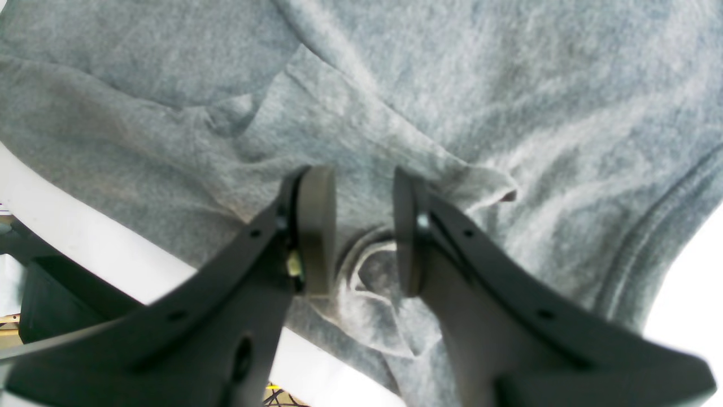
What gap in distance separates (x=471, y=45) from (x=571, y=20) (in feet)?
0.16

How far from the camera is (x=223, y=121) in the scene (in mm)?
204

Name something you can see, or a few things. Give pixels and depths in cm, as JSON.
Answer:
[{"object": "t-shirt", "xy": [367, 265], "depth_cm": 17.3}]

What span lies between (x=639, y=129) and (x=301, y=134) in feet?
0.58

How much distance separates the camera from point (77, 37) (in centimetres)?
24.7

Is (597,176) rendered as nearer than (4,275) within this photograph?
Yes

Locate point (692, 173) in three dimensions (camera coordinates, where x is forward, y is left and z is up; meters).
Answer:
(0.143, -0.155, 0.014)

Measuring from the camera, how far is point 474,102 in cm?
16.9

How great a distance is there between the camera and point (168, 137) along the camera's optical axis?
0.22 m

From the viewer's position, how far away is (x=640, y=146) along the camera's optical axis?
14.8 centimetres

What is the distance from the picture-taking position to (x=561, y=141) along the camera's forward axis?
0.16 meters

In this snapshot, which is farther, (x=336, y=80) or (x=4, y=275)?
(x=4, y=275)

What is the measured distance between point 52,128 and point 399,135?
28.1 centimetres

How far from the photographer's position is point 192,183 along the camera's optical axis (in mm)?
210

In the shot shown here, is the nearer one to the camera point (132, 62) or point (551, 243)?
point (551, 243)

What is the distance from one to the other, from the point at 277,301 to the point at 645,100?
188 mm

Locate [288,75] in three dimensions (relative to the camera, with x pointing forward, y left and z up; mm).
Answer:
(194, 46, 81)

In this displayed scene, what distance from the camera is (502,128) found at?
0.540 feet
